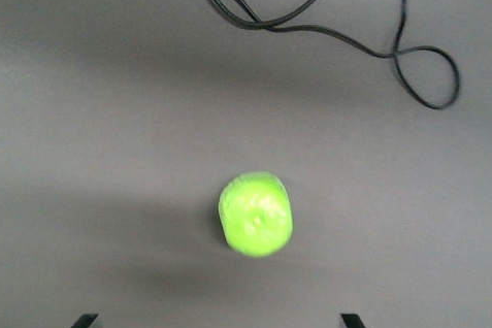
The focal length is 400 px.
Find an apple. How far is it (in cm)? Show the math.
Position in the image: (257, 211)
Edges: (220, 223), (291, 206)
Size in pixels = sqrt((291 - 220)^2 + (223 - 206)^2) = 73 px
Actual size ≈ 6.2 cm
Distance = focal length * actual size / size in pixels = 400 * 6.2 / 73 = 34.0 cm
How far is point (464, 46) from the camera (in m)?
0.37
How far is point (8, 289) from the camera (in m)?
0.41
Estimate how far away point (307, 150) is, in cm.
38.7
